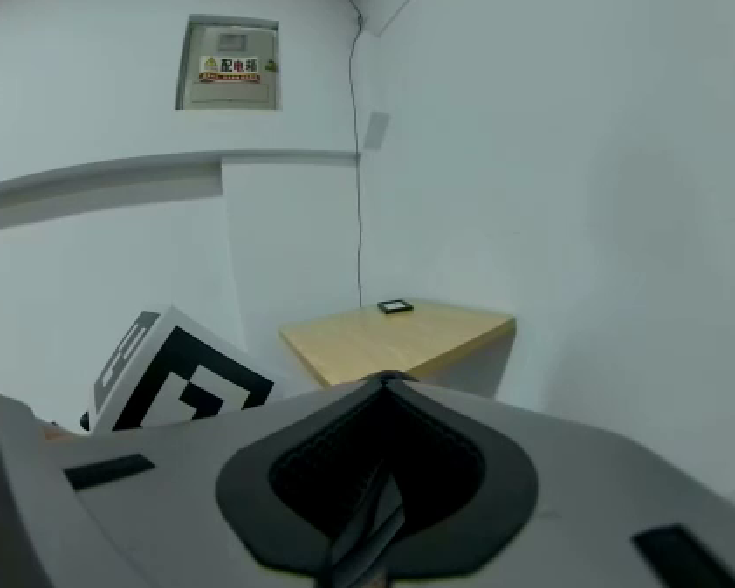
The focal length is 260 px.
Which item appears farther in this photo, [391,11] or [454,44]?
[391,11]

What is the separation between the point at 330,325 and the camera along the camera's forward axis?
92.5 cm

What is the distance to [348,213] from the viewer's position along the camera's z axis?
3.896 ft

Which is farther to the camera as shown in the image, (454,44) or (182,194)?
(182,194)

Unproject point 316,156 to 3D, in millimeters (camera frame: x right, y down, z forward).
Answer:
(-237, -605, 1066)

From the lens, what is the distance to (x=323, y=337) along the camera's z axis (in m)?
0.807

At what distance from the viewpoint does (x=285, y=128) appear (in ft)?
3.110

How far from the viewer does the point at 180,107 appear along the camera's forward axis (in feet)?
2.557

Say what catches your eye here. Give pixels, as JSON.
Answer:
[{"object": "thin strip", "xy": [360, 533]}]

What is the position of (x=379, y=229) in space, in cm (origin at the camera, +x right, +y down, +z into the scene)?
(5.7, -30.9, 124.0)

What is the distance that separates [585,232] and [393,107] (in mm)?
925

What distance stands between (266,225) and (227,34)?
93.6 cm

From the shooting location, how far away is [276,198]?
1.035m

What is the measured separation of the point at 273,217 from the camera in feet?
3.424

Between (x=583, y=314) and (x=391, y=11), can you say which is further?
(x=391, y=11)

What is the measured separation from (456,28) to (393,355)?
104.8cm

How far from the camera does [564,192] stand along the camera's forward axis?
51.4cm

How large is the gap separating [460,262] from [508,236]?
221 millimetres
